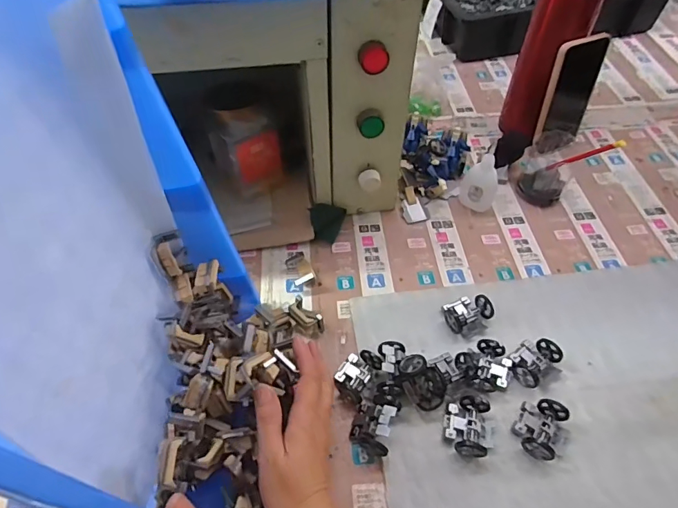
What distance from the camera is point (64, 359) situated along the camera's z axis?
27.4 cm

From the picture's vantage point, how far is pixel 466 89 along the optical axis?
30.66 inches

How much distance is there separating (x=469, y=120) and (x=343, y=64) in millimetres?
354

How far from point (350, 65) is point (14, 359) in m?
0.363

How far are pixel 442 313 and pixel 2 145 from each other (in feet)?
1.328

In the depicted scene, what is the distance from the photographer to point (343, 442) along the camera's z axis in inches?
15.94

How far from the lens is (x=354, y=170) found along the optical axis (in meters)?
0.537

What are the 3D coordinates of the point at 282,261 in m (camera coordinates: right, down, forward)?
(-0.069, 0.009, 0.537)

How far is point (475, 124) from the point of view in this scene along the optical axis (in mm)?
713

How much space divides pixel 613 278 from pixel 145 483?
1.725 ft

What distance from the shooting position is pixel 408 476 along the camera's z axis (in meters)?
0.386

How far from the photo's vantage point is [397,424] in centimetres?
41.2

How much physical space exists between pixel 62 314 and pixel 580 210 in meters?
0.598

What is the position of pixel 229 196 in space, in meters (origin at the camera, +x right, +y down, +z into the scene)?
(-0.144, -0.076, 0.581)

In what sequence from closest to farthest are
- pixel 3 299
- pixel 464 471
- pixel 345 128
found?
pixel 3 299, pixel 464 471, pixel 345 128

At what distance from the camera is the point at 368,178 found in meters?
0.528

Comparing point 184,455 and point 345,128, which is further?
point 345,128

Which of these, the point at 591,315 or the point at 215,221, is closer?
the point at 215,221

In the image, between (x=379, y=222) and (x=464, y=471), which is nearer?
(x=464, y=471)

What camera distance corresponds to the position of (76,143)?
292 mm

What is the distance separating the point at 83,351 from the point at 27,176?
0.116 meters

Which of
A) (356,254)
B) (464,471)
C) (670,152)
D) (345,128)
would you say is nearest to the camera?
(464,471)

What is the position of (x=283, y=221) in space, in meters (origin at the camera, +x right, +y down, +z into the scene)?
(-0.071, -0.041, 0.556)
